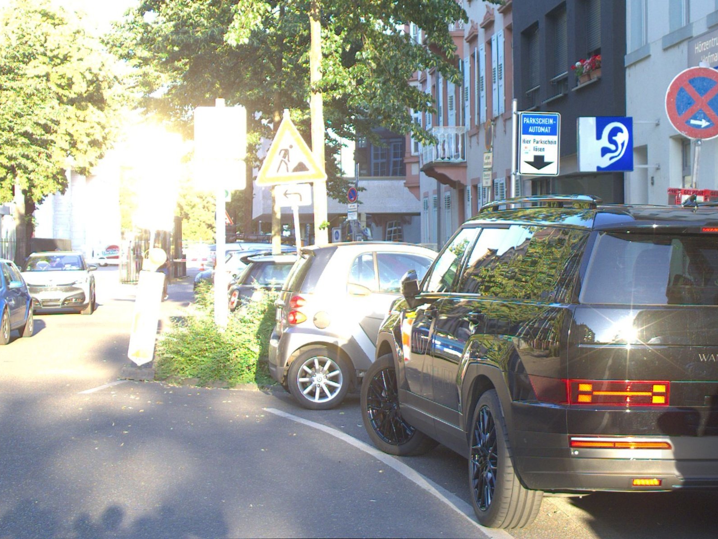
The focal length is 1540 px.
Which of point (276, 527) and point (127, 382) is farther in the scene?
point (127, 382)

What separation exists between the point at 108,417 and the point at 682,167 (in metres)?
11.5

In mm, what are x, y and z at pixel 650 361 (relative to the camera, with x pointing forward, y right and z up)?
(7162, 1355, -424)

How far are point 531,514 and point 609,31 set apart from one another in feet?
65.0

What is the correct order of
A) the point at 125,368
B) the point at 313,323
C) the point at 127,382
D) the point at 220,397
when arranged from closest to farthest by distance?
1. the point at 313,323
2. the point at 220,397
3. the point at 127,382
4. the point at 125,368

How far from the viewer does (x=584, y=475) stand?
23.7 feet

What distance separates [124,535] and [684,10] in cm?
1616

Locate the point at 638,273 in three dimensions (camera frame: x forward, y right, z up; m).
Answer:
(7.27, 1.32, -0.02)

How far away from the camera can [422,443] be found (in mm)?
10570

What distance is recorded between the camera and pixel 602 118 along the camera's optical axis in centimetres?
2261

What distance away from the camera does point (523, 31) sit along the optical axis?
115 ft

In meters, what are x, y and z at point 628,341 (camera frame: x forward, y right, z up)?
(7.27, 1.27, -0.34)

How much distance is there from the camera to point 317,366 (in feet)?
46.6

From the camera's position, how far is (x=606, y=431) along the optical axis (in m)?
7.17

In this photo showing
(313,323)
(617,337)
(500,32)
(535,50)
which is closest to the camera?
(617,337)

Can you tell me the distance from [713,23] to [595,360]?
14541 mm

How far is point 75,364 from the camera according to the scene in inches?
798

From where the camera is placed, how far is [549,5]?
30684 millimetres

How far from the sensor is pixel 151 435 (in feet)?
39.6

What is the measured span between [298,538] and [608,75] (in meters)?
19.1

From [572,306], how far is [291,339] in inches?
316

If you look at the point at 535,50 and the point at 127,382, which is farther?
the point at 535,50

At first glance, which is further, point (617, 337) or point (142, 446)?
point (142, 446)
